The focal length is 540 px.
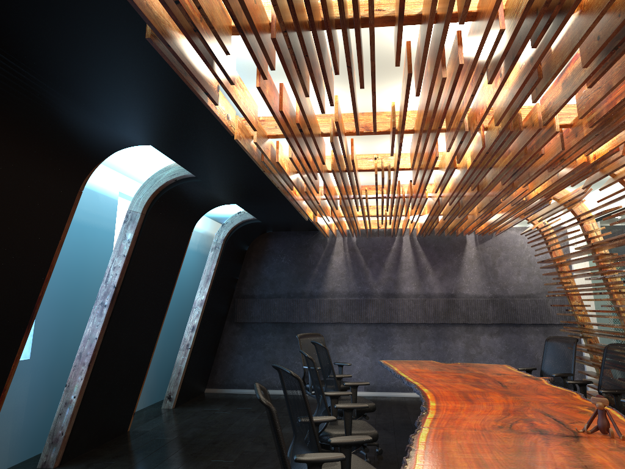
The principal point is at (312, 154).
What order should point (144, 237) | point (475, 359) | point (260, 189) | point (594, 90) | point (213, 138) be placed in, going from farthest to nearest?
point (475, 359) > point (260, 189) > point (144, 237) > point (213, 138) > point (594, 90)

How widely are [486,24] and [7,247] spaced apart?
3780mm

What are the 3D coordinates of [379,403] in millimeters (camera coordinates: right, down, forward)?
(1149, 4252, 9117)

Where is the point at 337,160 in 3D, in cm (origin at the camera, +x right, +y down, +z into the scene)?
(24, 6, 497)

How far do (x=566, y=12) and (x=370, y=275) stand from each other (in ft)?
28.1

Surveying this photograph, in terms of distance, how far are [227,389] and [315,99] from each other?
7.29 meters

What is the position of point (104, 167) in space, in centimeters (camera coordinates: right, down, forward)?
(-300, 18, 769)

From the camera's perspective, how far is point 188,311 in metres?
10.9

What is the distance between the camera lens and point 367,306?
10306mm

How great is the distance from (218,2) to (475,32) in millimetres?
1335

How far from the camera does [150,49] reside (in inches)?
121

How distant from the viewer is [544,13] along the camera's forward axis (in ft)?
7.91

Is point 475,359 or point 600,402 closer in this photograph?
point 600,402

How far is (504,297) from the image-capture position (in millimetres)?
10068

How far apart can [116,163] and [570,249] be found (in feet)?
27.0

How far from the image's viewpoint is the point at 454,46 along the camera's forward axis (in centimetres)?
310

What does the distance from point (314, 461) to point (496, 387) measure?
10.6 ft

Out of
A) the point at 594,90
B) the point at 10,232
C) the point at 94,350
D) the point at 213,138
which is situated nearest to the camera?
the point at 594,90

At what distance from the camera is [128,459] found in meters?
5.84

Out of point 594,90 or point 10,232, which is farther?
point 10,232

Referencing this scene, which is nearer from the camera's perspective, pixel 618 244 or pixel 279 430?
pixel 279 430

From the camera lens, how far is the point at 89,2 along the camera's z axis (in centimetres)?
259

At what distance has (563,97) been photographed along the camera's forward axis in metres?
3.49
